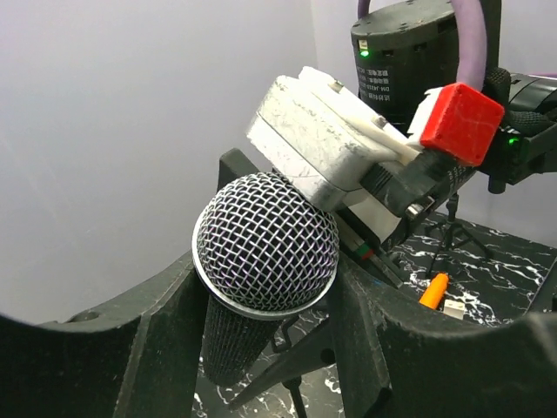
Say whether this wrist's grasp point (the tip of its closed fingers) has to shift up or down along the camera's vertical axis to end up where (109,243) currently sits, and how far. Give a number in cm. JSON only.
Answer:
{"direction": "down", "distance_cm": 5.6}

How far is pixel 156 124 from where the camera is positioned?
794 millimetres

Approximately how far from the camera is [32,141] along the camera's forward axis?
646 millimetres

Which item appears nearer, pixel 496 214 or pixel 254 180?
pixel 254 180

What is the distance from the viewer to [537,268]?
0.726m

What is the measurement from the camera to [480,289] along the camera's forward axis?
0.710 m

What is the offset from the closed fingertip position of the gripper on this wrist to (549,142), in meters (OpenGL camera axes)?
(0.160, 0.058, -0.043)

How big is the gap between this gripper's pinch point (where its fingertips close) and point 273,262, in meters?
0.047

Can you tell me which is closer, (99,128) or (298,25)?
(99,128)

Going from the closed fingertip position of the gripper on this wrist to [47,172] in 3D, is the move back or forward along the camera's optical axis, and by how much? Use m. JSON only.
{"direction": "forward", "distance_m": 0.528}

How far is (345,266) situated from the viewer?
12.0 cm

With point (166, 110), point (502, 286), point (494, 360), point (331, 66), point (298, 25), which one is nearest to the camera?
point (494, 360)

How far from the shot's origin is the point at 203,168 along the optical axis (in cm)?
91.1

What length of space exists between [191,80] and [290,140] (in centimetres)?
78.8

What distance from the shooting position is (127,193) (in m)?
0.797

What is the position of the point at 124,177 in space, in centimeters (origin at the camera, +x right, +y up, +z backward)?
(-34.0, 8.0, -78.1)

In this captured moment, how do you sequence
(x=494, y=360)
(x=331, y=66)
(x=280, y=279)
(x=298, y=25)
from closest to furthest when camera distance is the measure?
(x=494, y=360) < (x=280, y=279) < (x=298, y=25) < (x=331, y=66)

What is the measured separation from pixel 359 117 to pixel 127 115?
0.755 metres

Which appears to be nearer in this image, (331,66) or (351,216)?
(351,216)

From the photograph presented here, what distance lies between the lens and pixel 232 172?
0.165 metres

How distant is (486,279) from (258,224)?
793 mm

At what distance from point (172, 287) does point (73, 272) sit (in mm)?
797

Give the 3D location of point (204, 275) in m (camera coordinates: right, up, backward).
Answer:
(-0.022, -0.021, -0.110)

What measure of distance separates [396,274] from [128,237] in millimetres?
789

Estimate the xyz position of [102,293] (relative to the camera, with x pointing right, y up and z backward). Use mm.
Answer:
(-413, -197, -823)

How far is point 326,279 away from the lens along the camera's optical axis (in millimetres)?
110

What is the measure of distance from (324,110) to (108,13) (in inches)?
29.31
